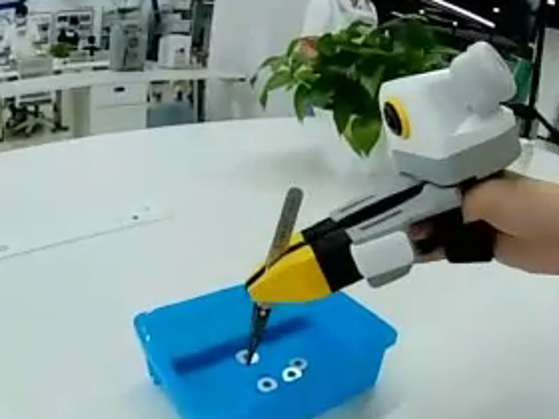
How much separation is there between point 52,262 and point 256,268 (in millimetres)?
251

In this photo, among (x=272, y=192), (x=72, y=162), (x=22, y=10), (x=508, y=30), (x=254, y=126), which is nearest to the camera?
(x=272, y=192)

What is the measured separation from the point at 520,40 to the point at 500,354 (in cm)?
205.0

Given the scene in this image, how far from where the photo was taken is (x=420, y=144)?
0.230 m

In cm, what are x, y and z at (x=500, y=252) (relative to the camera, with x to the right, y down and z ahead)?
(14.0, 2.7, 24.0)

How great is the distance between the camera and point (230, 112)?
3.272m

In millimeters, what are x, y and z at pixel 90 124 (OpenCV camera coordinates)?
(-1207, -542, 2448)

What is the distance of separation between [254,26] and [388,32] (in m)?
2.364

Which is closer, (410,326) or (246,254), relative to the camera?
(410,326)

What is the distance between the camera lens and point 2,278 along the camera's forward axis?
16.20 inches

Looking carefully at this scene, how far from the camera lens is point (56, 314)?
0.368 meters

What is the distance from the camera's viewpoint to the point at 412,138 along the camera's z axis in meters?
0.236

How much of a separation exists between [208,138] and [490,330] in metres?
0.819

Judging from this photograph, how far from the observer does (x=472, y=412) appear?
283 mm

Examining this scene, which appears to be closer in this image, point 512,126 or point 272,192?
point 512,126

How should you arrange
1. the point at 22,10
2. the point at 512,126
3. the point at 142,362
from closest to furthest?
the point at 512,126, the point at 142,362, the point at 22,10

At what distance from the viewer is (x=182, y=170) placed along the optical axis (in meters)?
0.796

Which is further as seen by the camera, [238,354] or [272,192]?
[272,192]

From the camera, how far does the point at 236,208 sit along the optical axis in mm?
640

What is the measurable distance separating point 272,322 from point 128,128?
2.523 meters

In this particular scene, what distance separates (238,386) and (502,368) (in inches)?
9.42

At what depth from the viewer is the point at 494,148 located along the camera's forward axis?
211 mm

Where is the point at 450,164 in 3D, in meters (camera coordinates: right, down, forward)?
(0.091, -0.025, 0.211)
